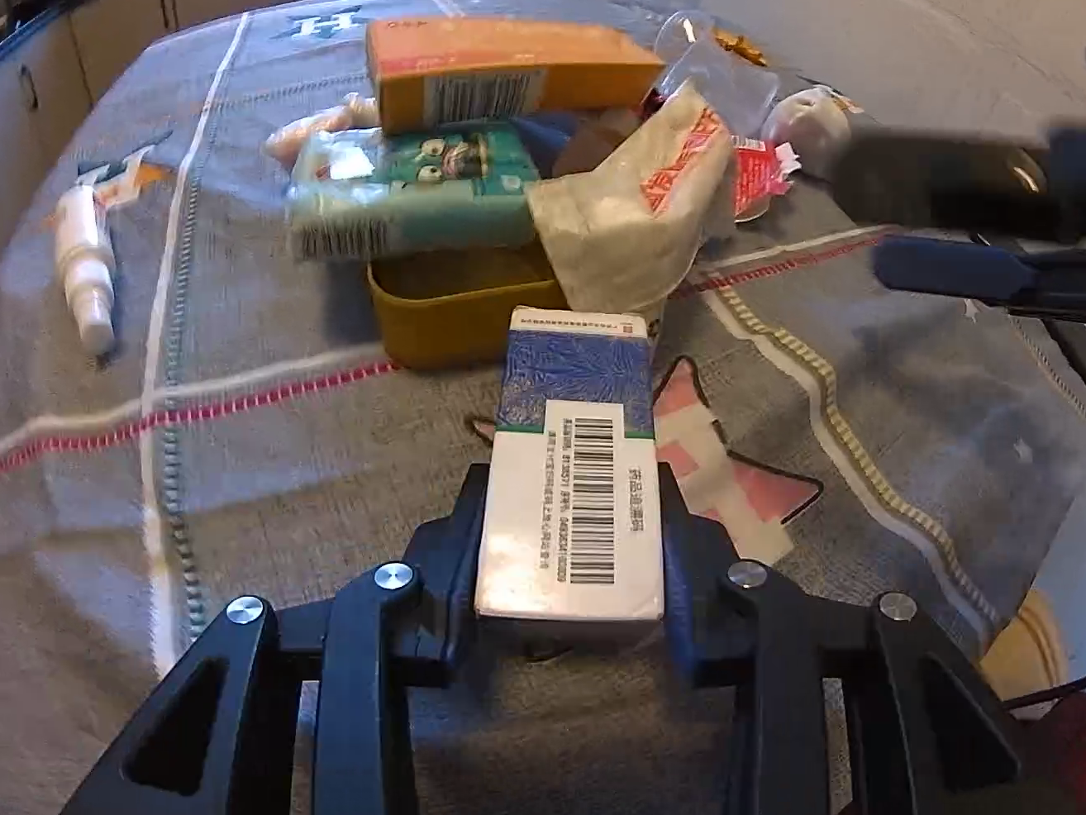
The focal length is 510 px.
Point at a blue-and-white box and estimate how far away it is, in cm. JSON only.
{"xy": [575, 456], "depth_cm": 10.2}
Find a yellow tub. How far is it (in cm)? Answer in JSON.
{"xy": [440, 318], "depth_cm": 13.7}
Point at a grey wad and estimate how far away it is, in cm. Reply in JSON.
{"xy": [809, 122], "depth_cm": 25.0}
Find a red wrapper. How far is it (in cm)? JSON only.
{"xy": [754, 178], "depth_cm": 24.1}
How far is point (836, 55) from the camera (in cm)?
53.7
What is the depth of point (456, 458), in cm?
13.5
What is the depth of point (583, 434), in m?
0.106
